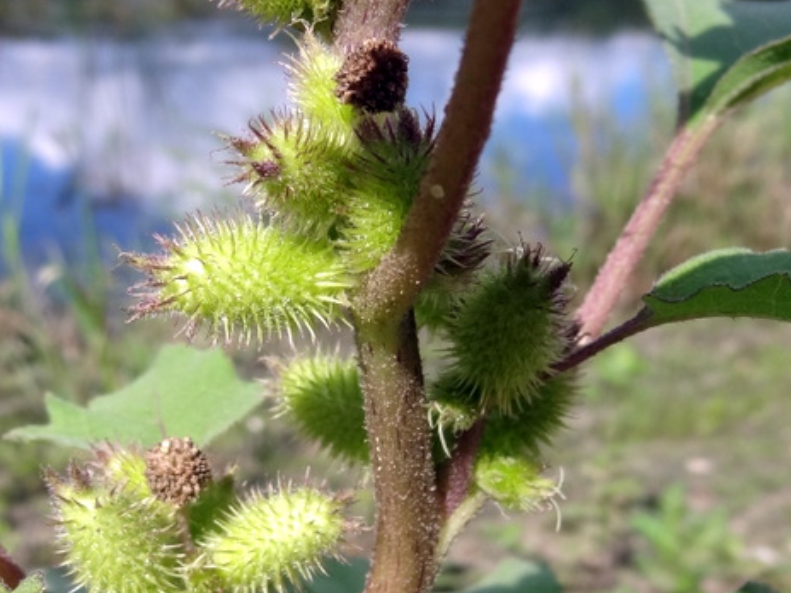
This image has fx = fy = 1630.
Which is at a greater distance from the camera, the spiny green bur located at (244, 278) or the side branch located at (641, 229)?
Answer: side branch
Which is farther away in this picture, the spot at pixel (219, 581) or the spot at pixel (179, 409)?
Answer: spot at pixel (179, 409)
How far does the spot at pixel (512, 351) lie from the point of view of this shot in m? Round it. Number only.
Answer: 0.18
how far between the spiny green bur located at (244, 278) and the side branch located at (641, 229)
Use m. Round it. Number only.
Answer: 0.06
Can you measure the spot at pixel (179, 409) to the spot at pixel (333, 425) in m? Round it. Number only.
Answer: 0.04
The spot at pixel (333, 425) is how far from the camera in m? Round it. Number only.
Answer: 0.20
